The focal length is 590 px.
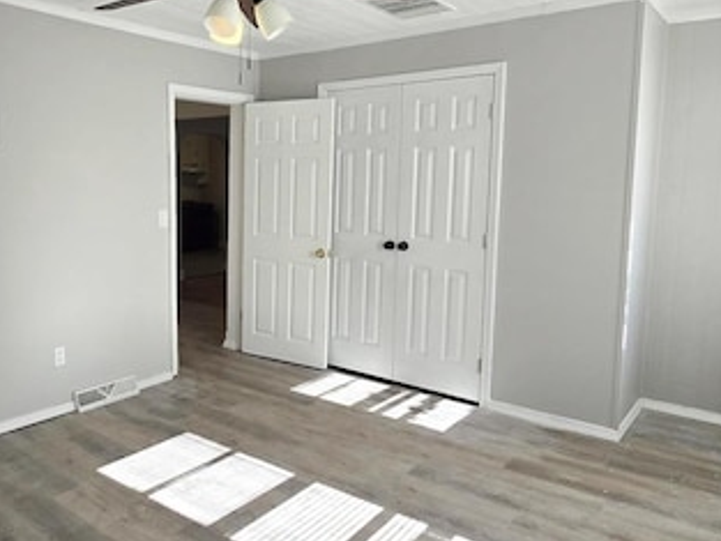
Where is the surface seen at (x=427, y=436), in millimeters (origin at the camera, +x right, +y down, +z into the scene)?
(338, 949, 3624)

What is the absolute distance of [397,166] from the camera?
4.23 metres

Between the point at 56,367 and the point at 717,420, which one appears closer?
the point at 56,367

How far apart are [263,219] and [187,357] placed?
132 cm

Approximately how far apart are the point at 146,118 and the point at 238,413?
2099 mm

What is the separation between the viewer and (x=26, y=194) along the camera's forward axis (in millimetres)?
3160

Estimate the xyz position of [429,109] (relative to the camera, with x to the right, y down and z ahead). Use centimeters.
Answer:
(42, -111, 407)

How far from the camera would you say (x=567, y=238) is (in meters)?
3.75

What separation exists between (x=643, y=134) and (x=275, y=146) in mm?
2468

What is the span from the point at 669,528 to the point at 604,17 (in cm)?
259

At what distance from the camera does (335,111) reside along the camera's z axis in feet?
14.3

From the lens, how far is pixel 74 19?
328cm

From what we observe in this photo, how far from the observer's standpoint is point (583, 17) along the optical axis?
3.54 metres

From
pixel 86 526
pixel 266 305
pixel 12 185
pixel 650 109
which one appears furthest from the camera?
pixel 266 305

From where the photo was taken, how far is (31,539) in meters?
2.31

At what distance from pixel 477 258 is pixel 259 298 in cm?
184

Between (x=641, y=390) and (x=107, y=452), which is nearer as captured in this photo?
(x=107, y=452)

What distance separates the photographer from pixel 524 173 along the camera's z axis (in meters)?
3.82

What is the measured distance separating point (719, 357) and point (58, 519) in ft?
12.9

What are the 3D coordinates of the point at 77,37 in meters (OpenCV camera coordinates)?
(-1.78, -1.46, 3.32)

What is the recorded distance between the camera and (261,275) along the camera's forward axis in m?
4.84

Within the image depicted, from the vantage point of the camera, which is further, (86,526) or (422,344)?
(422,344)

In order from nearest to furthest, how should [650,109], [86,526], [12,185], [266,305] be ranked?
1. [86,526]
2. [12,185]
3. [650,109]
4. [266,305]
